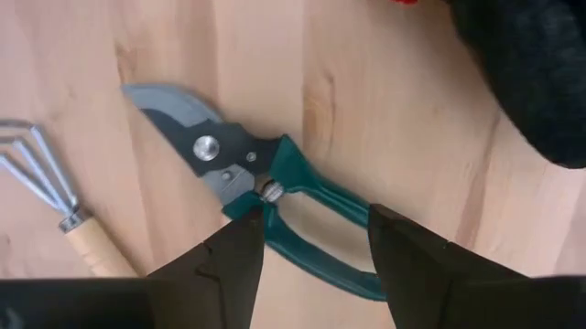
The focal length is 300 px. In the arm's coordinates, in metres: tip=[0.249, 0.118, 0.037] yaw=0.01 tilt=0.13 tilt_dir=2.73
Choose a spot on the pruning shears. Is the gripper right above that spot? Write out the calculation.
Pruning shears: pixel (266, 196)
Spot straight below the gripper: (321, 183)
Offset right in the image ≈ -0.026 m
Offset up in the image ≈ -0.006 m
Image right, in the arm's axes = (cos(yaw), sin(yaw)) = (cos(0.01), sin(0.01)) = (1.000, 0.010)
Image up, in the arm's axes = (-sin(yaw), cos(yaw)) = (-0.010, 1.000)
Move = offset right × image right + offset up × image up = -0.026 × (1.000, 0.010) + (-0.006) × (-0.010, 1.000) = (-0.026, -0.006) m
Goal = tip + move = (0.249, 0.118) + (-0.026, -0.006) = (0.223, 0.112) m
Distance to move = √((-0.026)² + (-0.006)²) = 0.027 m
Lined up (within 0.02 m)? 0.027 ≥ 0.02, so no
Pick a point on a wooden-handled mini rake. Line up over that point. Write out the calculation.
Wooden-handled mini rake: pixel (55, 196)
Spot straight below the gripper: (321, 183)
Offset right in the image ≈ -0.151 m
Offset up in the image ≈ -0.016 m
Image right, in the arm's axes = (cos(yaw), sin(yaw)) = (cos(0.01), sin(0.01)) = (1.000, 0.010)
Image up, in the arm's axes = (-sin(yaw), cos(yaw)) = (-0.010, 1.000)
Move = offset right × image right + offset up × image up = -0.151 × (1.000, 0.010) + (-0.016) × (-0.010, 1.000) = (-0.151, -0.018) m
Goal = tip + move = (0.249, 0.118) + (-0.151, -0.018) = (0.098, 0.100) m
Distance to move = √((-0.151)² + (-0.018)²) = 0.152 m
Lined up already (within 0.02 m)? 0.152 ≥ 0.02, so no
